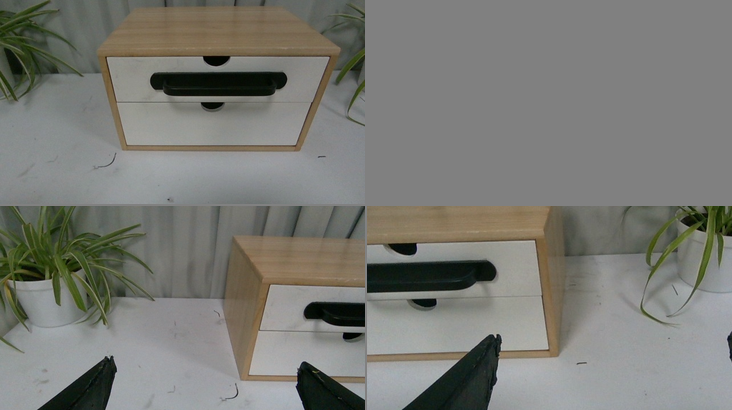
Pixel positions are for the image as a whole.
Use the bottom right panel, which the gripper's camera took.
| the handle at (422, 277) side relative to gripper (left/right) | left |
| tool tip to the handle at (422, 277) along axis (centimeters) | 20.4 |
